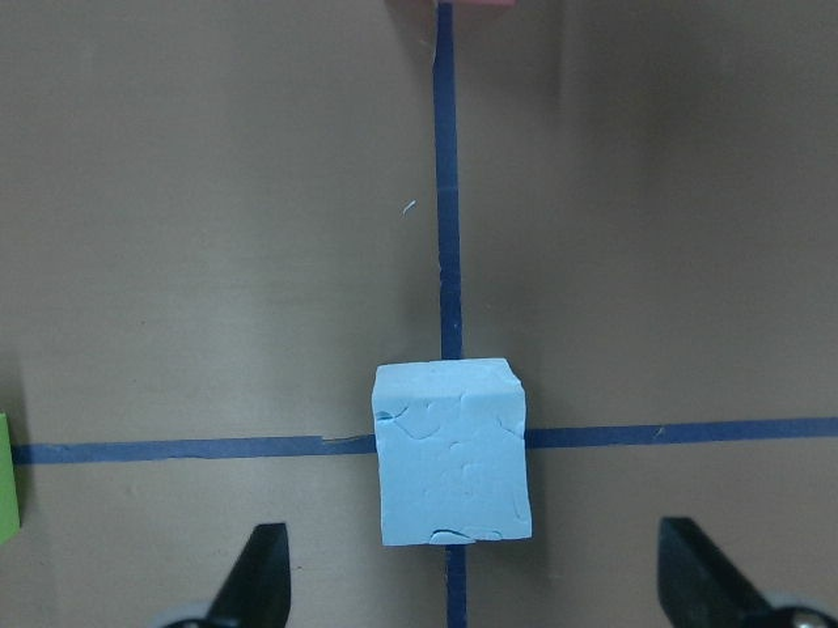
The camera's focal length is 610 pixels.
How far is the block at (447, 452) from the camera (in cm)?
23.6
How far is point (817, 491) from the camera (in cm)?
30.0
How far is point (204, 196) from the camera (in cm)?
27.8
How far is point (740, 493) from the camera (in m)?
0.300
